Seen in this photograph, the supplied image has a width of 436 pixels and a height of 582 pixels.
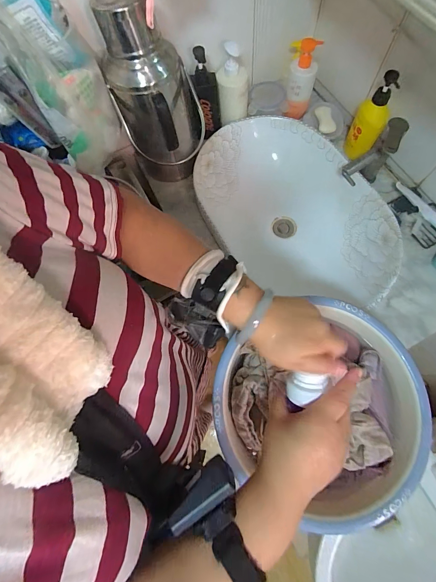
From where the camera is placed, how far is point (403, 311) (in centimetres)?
65.8

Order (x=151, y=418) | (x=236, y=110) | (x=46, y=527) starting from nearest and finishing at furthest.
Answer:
1. (x=46, y=527)
2. (x=151, y=418)
3. (x=236, y=110)

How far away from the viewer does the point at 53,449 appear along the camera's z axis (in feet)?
0.651

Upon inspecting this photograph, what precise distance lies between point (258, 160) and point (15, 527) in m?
0.832

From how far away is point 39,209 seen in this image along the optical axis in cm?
23.9

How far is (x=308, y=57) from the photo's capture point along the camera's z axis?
2.143 ft

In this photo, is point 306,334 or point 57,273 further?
point 306,334

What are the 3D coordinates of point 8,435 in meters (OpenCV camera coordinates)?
(-0.118, 0.078, 0.179)

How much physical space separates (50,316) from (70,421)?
83mm

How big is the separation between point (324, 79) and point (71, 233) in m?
0.882

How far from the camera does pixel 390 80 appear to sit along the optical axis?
547 millimetres

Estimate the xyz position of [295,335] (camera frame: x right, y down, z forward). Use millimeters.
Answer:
(88, 45, 328)

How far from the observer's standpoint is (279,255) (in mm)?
836

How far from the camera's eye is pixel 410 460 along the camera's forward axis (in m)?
0.489

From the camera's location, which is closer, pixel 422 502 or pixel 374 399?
pixel 374 399

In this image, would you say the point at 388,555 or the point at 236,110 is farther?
the point at 388,555

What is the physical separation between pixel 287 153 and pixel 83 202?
2.188ft

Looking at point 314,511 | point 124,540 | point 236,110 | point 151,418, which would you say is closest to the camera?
point 124,540

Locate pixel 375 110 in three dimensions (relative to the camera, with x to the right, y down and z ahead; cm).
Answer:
(37.8, -43.6, 63.2)

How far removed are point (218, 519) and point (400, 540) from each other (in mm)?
978

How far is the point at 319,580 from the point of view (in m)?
0.874

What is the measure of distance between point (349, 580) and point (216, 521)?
2.937 ft

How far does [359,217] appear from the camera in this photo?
71.2 cm
